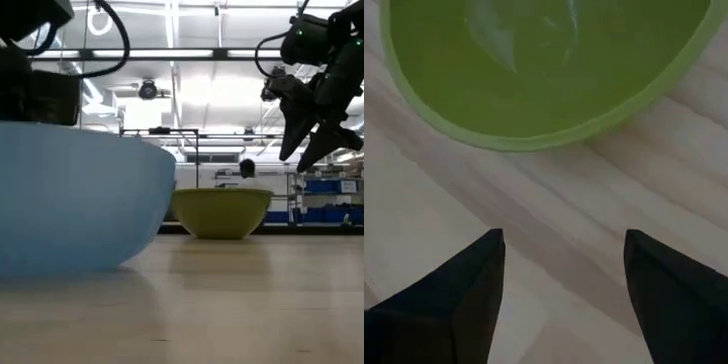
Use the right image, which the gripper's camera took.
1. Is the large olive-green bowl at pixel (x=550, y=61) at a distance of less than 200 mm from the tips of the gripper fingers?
yes
